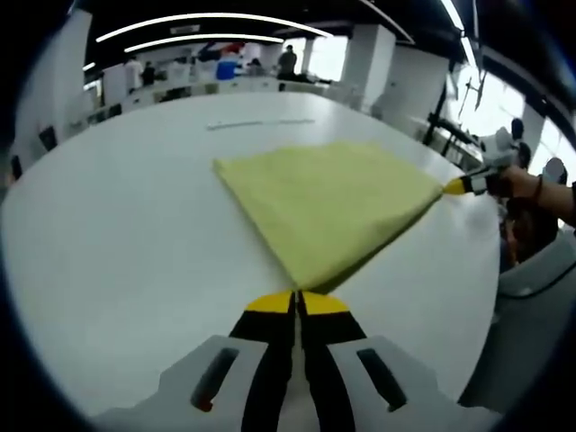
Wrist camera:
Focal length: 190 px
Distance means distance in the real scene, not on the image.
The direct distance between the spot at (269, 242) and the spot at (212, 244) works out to 50 mm.
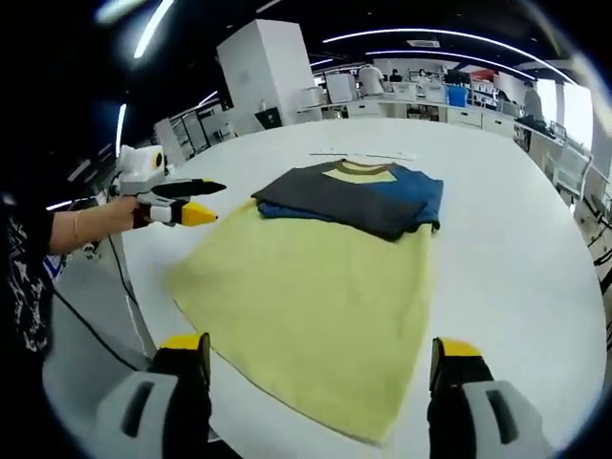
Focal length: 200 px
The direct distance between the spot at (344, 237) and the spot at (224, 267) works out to 174 mm.
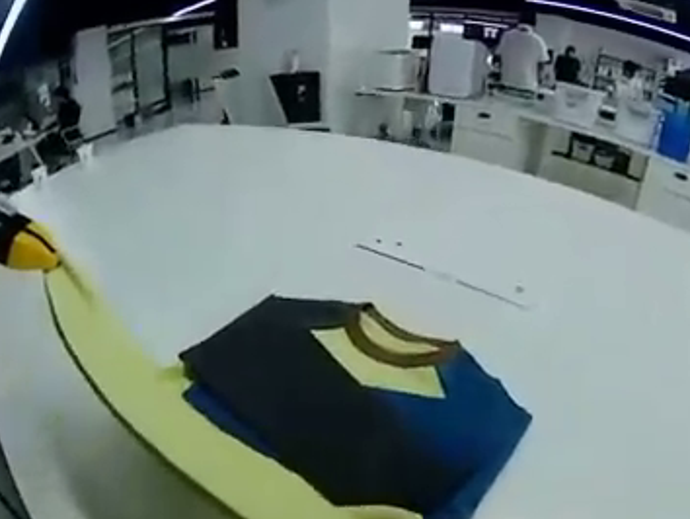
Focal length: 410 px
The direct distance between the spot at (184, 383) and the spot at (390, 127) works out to 3071 mm.
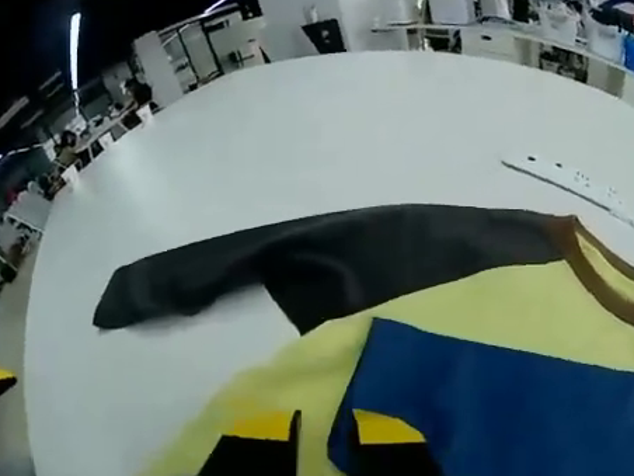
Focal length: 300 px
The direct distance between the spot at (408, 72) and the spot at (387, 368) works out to 653 mm.
